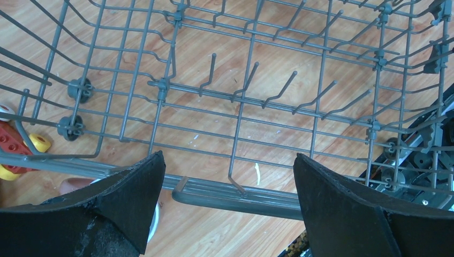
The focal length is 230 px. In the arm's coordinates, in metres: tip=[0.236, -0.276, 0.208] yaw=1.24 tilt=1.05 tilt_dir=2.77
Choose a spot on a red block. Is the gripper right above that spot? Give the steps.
Red block: pixel (12, 142)
Spot straight below the gripper: (218, 163)
Error right in the picture ≈ -0.263 m
Error up in the picture ≈ 0.021 m
Picture right, in the arm's axes = (cos(yaw), sin(yaw)) = (cos(1.24), sin(1.24)) = (0.325, 0.946)
Picture up, in the arm's axes = (-sin(yaw), cos(yaw)) = (-0.946, 0.325)
Move = error right × picture right + error up × picture up = -0.263 × (0.325, 0.946) + 0.021 × (-0.946, 0.325) = (-0.105, -0.242) m
New position = tip + move = (0.236, -0.276) + (-0.105, -0.242) = (0.131, -0.518) m
Length of the move = √((-0.105)² + (-0.242)²) = 0.264 m
Lined up (within 0.02 m)? 0.264 ≥ 0.02, so no
